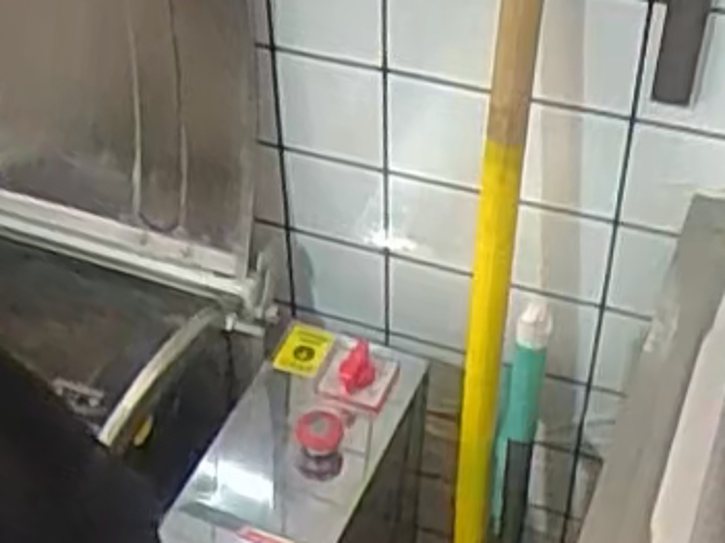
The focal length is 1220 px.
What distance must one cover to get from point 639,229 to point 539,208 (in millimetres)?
85

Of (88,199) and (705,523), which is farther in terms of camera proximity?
(88,199)

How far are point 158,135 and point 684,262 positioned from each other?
484mm

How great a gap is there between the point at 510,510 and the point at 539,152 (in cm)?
31.0

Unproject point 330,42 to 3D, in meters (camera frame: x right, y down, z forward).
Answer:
(-0.027, -0.190, 1.025)

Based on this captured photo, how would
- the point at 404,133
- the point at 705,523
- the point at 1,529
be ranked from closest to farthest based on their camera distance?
the point at 1,529 < the point at 705,523 < the point at 404,133

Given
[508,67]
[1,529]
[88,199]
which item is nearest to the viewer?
[1,529]

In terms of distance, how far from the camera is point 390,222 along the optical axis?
3.773 ft

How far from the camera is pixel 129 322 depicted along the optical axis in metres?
1.283

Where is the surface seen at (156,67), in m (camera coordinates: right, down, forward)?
(-0.181, -0.179, 1.081)

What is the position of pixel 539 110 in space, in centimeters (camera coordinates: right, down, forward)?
(14.0, -12.6, 97.6)

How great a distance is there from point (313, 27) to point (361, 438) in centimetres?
35.6

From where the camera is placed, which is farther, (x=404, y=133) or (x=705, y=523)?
(x=404, y=133)

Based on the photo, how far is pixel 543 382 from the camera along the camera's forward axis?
117.4 centimetres

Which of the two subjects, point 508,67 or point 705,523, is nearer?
point 705,523

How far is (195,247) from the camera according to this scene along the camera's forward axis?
1134 millimetres

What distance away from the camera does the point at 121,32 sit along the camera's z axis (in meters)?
1.066

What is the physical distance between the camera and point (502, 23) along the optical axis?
36.08 inches

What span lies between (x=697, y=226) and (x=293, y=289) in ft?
1.392

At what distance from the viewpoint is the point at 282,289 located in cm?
122.9

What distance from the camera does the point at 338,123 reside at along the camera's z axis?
1.089 m

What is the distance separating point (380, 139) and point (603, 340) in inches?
10.68

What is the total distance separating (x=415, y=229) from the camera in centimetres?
114.4
